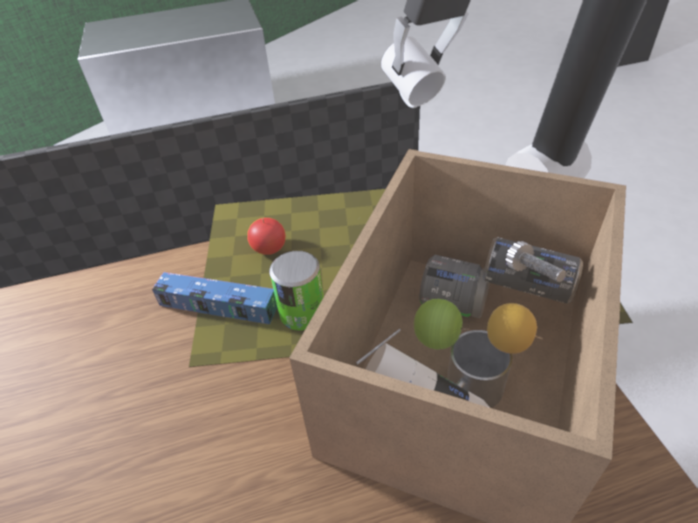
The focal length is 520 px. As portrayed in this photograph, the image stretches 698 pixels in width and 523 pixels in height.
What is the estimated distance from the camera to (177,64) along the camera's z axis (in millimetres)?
2040

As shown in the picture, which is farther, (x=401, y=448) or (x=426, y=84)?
(x=426, y=84)

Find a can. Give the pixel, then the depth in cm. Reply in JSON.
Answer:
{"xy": [297, 288], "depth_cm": 75.5}

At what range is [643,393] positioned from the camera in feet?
5.302

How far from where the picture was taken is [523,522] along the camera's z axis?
22.61 inches

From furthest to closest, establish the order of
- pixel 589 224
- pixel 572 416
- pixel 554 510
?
pixel 589 224 > pixel 572 416 > pixel 554 510

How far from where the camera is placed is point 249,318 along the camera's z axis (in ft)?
2.767

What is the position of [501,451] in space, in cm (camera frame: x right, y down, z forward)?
(14.3, 17.8, 49.1)

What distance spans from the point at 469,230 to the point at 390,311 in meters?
0.180

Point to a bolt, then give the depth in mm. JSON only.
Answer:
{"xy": [525, 260], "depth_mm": 679}

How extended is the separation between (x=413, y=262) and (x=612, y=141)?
216.3cm

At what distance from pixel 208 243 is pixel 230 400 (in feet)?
1.157

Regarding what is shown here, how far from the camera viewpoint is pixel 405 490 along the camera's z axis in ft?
2.090

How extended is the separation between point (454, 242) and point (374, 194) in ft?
0.872

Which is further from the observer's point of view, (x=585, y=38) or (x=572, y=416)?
(x=585, y=38)

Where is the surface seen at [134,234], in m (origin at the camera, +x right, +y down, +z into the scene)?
(-0.512, -0.064, 1.250)

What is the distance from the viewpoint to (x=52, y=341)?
0.844m

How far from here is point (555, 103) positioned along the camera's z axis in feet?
2.533

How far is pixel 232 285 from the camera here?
2.789ft

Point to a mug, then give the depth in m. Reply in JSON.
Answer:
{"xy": [479, 364], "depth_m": 0.756}
